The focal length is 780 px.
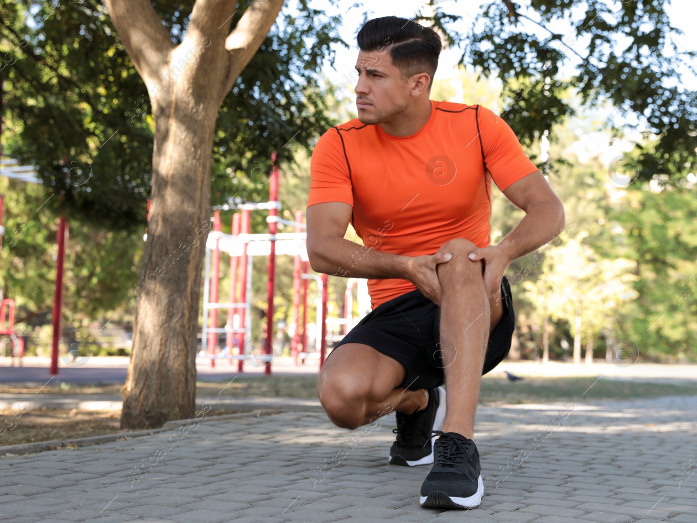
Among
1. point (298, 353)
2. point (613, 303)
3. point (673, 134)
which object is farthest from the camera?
point (613, 303)

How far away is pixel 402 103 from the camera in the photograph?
3.53 metres

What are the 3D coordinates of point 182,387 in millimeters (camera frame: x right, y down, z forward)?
(-1195, 909, 5608)

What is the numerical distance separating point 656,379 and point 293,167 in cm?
1262

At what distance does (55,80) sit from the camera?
1162cm

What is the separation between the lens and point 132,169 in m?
9.95

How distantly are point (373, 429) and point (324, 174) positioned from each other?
8.73 feet

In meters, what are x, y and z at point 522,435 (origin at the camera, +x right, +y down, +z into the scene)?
(1.23, 1.23, 5.52)

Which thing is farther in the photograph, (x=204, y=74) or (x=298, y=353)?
(x=298, y=353)

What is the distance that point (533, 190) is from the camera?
339 centimetres

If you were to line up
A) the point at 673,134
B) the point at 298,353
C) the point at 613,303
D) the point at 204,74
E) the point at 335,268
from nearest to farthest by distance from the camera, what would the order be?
the point at 335,268 < the point at 204,74 < the point at 673,134 < the point at 298,353 < the point at 613,303

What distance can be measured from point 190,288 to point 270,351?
30.4 ft

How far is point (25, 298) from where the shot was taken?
86.2 ft

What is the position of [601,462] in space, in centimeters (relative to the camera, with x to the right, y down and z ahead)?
(139, 110, 428)

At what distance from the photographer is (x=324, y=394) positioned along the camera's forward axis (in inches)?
130

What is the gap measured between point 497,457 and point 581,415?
3707mm

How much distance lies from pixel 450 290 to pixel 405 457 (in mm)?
1163

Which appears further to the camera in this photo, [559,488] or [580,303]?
[580,303]

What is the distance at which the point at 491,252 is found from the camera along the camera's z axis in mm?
3036

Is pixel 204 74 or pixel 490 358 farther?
pixel 204 74

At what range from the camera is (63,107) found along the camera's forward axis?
10.6 metres

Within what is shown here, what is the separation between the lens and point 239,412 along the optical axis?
20.7 ft

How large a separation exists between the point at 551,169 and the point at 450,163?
230 inches
